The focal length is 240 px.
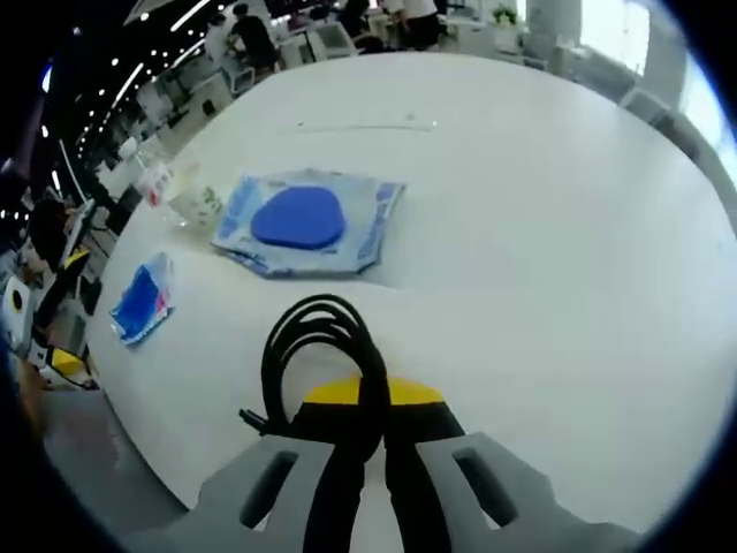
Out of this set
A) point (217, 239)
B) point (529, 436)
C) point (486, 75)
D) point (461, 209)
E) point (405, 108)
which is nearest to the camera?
point (529, 436)

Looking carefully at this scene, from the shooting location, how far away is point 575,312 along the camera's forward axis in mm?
154

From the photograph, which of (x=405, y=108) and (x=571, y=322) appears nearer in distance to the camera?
(x=571, y=322)

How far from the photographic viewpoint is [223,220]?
0.247 metres

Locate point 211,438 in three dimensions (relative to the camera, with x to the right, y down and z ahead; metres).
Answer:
(-0.152, 0.156, 0.150)

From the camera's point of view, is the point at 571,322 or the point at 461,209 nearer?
the point at 571,322

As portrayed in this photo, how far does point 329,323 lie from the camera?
13.7 centimetres

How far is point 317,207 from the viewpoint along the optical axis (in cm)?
23.4

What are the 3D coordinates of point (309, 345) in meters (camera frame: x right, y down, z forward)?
(-0.051, 0.058, 0.183)

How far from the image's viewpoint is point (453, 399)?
0.147 metres

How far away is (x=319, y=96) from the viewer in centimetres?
43.4

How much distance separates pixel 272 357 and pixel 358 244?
0.378 feet

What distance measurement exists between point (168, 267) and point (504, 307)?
16.17 inches

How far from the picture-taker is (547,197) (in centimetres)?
21.2

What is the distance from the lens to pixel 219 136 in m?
0.457

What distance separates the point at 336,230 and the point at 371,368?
139mm

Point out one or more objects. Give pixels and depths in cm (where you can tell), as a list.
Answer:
- table (553, 230): 19.2 cm
- coiled black cable (311, 351)

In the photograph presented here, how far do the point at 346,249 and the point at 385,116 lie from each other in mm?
257
